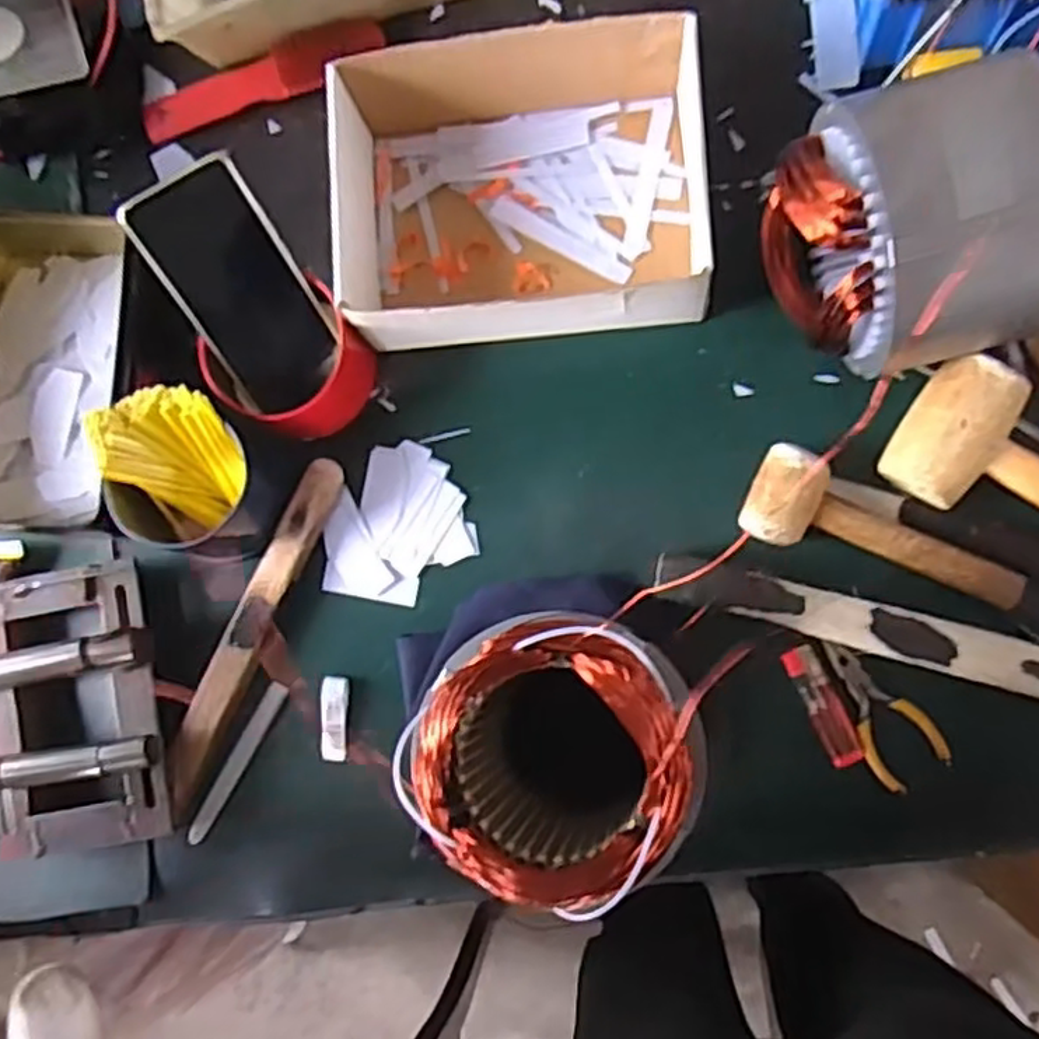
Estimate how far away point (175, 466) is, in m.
0.553
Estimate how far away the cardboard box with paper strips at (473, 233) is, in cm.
59.2
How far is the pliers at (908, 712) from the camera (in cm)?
58.6
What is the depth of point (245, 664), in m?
0.612
